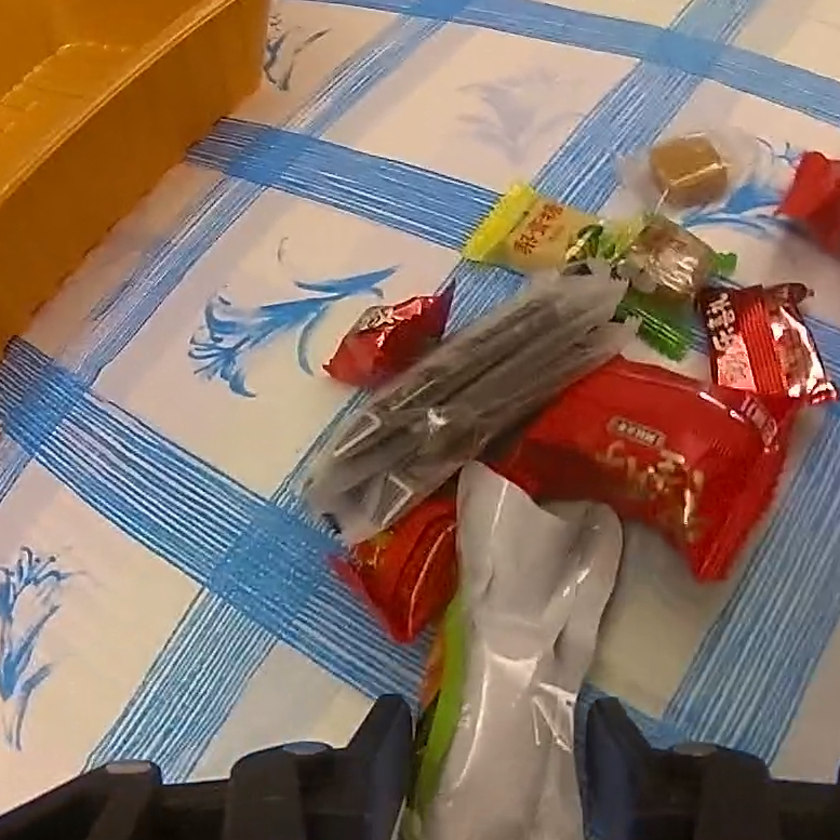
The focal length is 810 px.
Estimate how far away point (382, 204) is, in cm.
24.4
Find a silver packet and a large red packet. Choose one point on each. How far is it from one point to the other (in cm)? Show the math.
Silver packet: pixel (524, 656), depth ≈ 14.8 cm
Large red packet: pixel (654, 472), depth ≈ 15.9 cm
Offset across the image ≈ 4.3 cm
Depth offset = 15.9 - 14.8 = 1.1 cm
Total distance = √(offset across the image² + depth offset²) = √(4.3² + 1.1²) = 4.4 cm
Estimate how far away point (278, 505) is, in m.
0.203
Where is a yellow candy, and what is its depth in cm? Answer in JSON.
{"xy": [524, 229], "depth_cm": 21.8}
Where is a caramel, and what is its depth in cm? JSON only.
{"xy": [687, 164], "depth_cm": 22.3}
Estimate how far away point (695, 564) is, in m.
0.156
